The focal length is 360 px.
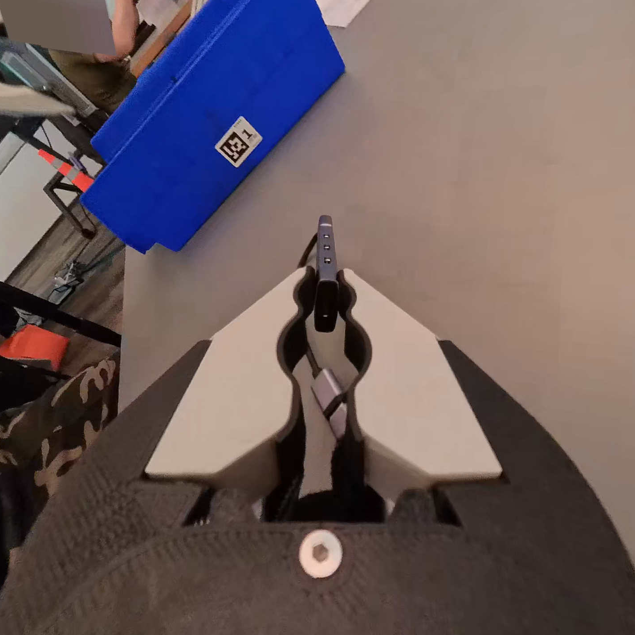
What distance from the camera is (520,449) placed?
68mm

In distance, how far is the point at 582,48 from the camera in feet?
0.639

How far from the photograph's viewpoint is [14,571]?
2.09 inches

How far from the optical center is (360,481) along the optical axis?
0.163 metres

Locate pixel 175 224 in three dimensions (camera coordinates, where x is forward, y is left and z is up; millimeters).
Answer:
(378, 150, 100)

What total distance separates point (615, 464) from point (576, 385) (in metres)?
0.027

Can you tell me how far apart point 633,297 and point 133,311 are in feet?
1.388

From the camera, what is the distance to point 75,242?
3.879 metres

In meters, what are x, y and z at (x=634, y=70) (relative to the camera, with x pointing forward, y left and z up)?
(0.171, -0.158, 0.124)

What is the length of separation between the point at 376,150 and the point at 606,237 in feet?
0.561

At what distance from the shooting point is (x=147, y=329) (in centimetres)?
36.4

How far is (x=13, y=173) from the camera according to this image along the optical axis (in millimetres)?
3985

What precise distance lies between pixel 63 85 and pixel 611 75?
1906 mm

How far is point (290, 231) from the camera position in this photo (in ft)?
0.951

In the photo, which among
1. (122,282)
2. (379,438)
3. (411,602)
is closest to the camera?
(411,602)

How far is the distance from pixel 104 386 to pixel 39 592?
44.7 cm

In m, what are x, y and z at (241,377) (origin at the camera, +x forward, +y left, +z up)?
(0.084, 0.018, -0.013)

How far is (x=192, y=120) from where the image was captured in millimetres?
321

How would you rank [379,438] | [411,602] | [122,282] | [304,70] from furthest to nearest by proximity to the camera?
[122,282] > [304,70] > [379,438] > [411,602]

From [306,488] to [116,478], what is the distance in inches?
5.27

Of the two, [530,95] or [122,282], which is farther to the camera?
[122,282]

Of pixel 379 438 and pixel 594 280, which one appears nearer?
pixel 379 438
